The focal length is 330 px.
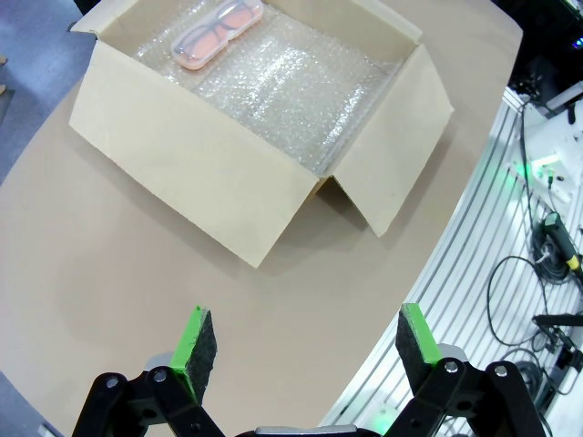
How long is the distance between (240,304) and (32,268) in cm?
31.0

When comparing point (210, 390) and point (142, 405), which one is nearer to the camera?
point (142, 405)

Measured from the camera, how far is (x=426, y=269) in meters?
0.58

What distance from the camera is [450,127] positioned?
47.8 cm

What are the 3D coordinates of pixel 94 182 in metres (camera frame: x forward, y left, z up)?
(0.396, 0.271, 0.056)

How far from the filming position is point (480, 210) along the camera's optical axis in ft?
2.05

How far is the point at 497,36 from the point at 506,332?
0.65 m

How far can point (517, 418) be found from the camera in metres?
0.07

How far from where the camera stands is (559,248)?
0.61 m

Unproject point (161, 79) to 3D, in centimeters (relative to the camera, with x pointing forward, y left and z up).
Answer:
(33.1, 14.7, 16.3)

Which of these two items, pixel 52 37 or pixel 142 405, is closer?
pixel 142 405

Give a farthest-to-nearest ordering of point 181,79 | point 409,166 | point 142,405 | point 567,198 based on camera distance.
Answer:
1. point 567,198
2. point 181,79
3. point 409,166
4. point 142,405

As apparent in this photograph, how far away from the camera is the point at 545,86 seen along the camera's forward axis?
164.7 centimetres

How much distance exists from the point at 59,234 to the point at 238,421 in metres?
0.35

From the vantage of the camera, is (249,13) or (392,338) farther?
(392,338)

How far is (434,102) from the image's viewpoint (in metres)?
0.41

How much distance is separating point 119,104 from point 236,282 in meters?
0.27

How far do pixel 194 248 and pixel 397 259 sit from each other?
26.7cm

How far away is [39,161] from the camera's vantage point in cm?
38.8

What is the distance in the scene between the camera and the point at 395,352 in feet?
1.80

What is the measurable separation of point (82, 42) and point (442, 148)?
1.93 metres

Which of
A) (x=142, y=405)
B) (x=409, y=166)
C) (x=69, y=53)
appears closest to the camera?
(x=142, y=405)

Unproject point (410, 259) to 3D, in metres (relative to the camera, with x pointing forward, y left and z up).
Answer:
(0.432, -0.164, -0.049)
